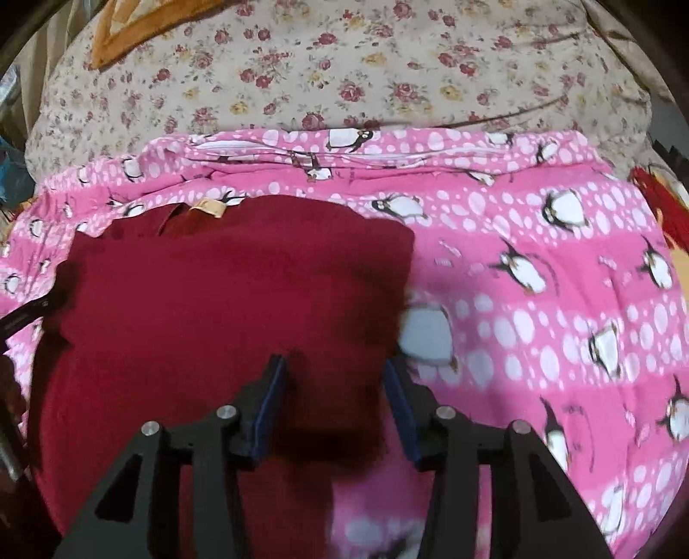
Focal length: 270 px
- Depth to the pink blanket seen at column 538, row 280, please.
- 16.4 centimetres.
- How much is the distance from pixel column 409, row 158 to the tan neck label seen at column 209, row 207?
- 22.2 centimetres.
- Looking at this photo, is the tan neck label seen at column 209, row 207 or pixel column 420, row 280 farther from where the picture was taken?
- The tan neck label seen at column 209, row 207.
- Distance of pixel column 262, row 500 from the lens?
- 9.7 centimetres.
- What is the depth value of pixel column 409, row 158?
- 25.0 centimetres.
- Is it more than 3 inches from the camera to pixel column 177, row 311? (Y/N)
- Y.
